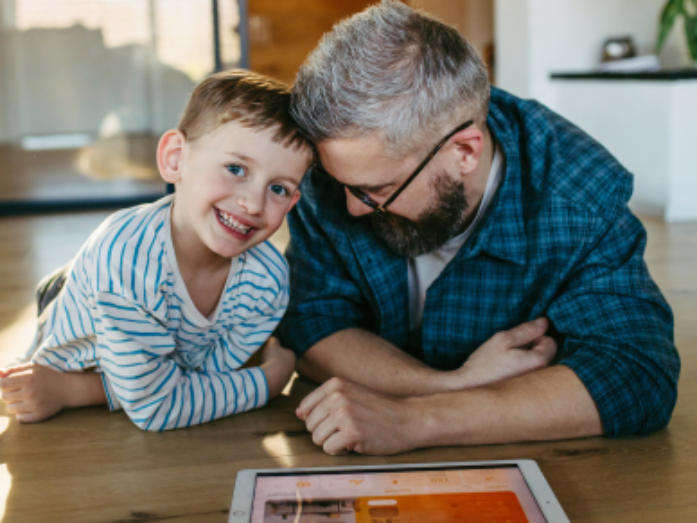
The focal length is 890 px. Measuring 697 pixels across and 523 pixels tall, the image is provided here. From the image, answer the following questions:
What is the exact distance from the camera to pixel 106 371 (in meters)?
1.45

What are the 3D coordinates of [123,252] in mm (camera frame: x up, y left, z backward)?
(14, 346, -1352)

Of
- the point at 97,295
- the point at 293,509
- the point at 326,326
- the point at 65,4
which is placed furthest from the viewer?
the point at 65,4

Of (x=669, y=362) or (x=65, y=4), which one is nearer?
(x=669, y=362)

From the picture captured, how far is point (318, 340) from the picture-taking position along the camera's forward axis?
1.59 meters

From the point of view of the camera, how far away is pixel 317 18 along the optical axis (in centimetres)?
638

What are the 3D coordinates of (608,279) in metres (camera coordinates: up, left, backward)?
(-0.03, -0.41, -1.40)

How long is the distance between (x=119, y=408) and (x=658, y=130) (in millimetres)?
2720

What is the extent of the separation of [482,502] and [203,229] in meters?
0.57

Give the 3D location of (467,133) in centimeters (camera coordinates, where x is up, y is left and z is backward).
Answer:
(19, -18, -135)

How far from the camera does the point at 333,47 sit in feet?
4.26

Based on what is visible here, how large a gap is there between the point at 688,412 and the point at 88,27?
341 centimetres

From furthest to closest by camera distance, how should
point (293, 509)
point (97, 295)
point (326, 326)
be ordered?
point (326, 326)
point (97, 295)
point (293, 509)

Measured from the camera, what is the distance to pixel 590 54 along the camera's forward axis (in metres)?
4.22

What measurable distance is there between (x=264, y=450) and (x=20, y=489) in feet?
1.21

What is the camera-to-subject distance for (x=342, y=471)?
123 cm

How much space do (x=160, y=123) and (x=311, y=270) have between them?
2927mm

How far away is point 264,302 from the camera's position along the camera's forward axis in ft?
5.01

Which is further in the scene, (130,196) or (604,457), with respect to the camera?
(130,196)

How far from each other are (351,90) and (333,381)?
0.43m

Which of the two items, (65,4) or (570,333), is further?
(65,4)

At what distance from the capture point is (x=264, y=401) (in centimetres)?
157

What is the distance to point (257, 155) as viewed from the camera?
4.36 ft
